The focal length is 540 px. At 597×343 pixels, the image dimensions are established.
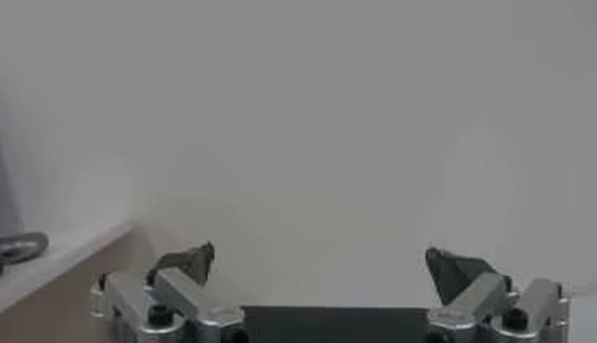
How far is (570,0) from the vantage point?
616 mm

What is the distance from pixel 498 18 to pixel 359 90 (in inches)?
7.45

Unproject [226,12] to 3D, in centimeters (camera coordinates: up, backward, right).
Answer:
(21.0, -69.5, -9.5)

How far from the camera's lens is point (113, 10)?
72.5cm

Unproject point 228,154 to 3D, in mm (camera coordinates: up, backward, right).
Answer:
(24, -724, -94)

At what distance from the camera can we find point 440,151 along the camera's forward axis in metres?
0.671

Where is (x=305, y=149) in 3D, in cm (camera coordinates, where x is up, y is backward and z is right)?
(3.0, -70.3, 0.9)

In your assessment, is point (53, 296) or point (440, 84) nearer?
point (440, 84)

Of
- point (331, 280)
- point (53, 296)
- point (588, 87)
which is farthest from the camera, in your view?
point (53, 296)

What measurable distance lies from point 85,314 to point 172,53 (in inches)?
15.75

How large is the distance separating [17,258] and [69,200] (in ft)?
0.593

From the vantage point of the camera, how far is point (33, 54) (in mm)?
758

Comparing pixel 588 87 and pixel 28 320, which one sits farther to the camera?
pixel 28 320

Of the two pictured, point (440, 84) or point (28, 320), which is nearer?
point (440, 84)

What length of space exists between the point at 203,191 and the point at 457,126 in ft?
1.131

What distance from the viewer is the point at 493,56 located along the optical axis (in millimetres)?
642

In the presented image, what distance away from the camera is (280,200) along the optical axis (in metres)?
0.720

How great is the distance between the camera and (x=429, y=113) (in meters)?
0.667

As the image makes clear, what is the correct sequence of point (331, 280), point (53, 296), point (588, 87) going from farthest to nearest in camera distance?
1. point (53, 296)
2. point (331, 280)
3. point (588, 87)

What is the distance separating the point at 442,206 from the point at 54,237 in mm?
512

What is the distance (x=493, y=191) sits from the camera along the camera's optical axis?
26.29 inches

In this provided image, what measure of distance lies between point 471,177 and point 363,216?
145 mm

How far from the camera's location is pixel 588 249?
65.9 centimetres
